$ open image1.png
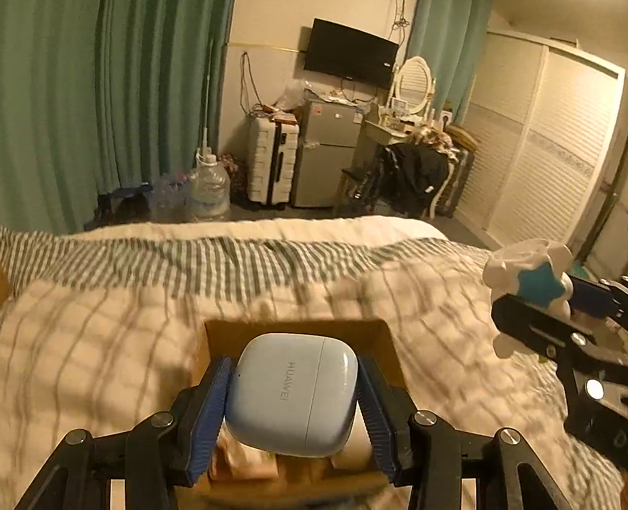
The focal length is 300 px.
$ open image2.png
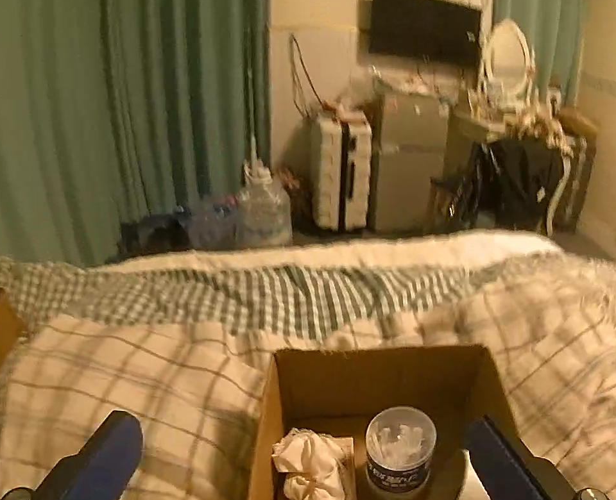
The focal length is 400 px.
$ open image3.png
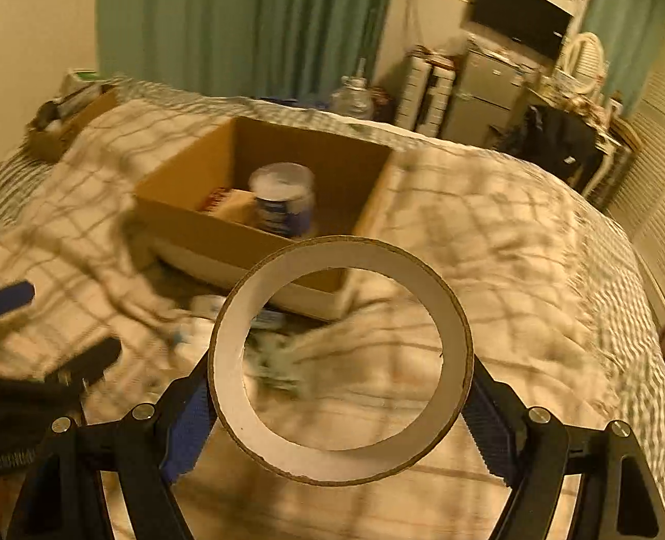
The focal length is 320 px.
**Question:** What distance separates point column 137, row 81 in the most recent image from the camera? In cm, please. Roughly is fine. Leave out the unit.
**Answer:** 64

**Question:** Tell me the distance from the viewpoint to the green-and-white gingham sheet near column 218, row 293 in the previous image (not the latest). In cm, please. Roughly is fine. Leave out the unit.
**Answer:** 57

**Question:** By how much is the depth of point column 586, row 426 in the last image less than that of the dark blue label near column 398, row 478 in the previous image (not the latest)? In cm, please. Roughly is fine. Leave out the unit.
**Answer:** 12

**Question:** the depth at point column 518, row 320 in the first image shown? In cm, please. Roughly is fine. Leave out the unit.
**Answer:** 11

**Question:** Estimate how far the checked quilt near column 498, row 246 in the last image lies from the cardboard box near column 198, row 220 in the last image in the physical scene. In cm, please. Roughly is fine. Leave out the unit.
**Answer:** 30

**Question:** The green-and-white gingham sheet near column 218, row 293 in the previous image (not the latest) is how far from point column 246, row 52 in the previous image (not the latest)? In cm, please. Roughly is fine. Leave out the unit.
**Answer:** 199

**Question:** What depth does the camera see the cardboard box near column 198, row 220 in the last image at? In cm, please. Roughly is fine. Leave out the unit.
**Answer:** 24

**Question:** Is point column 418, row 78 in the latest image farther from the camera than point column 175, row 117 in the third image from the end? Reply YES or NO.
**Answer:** NO.

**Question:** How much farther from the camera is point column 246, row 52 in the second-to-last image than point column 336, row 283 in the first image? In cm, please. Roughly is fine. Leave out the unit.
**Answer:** 159

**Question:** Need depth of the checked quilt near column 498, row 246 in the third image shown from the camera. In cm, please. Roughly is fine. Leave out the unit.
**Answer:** 32

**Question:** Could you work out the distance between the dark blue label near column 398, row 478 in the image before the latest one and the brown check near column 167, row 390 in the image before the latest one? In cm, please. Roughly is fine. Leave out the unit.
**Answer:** 25

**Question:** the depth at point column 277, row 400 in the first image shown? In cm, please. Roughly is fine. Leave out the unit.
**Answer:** 9

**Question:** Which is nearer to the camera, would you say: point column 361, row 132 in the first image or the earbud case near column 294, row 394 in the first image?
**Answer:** earbud case near column 294, row 394 in the first image

